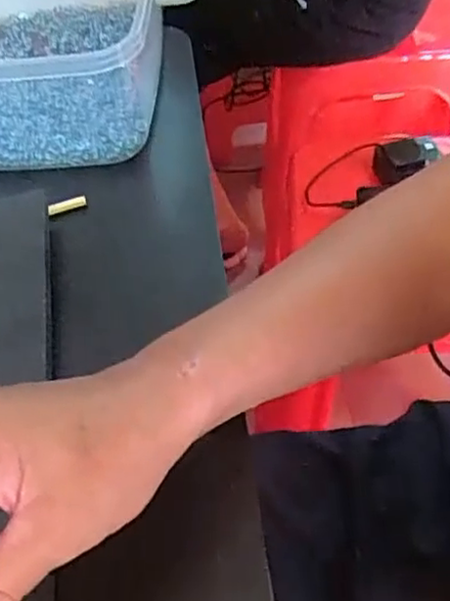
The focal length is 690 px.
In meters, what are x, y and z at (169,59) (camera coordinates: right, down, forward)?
(-0.045, -0.198, 0.561)

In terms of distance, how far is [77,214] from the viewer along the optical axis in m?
0.448

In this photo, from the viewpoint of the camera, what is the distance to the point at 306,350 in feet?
0.999

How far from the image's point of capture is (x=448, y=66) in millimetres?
1068

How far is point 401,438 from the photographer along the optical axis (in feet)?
1.627

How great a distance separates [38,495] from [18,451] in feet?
0.055

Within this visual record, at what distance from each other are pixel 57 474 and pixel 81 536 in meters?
0.023

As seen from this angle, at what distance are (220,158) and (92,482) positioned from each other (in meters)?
1.485

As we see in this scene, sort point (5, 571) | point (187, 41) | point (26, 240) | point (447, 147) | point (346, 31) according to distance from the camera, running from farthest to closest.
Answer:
point (346, 31) > point (447, 147) > point (187, 41) > point (26, 240) > point (5, 571)

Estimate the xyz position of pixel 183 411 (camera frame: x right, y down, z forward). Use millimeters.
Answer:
(-16, 42, 262)

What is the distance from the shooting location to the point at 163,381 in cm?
26.4

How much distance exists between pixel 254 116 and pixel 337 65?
53.5 cm

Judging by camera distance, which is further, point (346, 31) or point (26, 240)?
point (346, 31)

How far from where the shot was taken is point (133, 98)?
0.476m

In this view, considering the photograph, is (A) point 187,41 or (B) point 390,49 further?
(B) point 390,49

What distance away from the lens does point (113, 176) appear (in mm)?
466

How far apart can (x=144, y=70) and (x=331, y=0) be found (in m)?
0.532

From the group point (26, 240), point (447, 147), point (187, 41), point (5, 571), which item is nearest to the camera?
point (5, 571)

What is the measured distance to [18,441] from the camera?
0.227 m

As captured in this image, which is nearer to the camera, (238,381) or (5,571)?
(5,571)

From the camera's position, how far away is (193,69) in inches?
21.96

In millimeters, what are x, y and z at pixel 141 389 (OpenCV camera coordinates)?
(-31, 33, 259)

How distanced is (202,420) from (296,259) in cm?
10.6
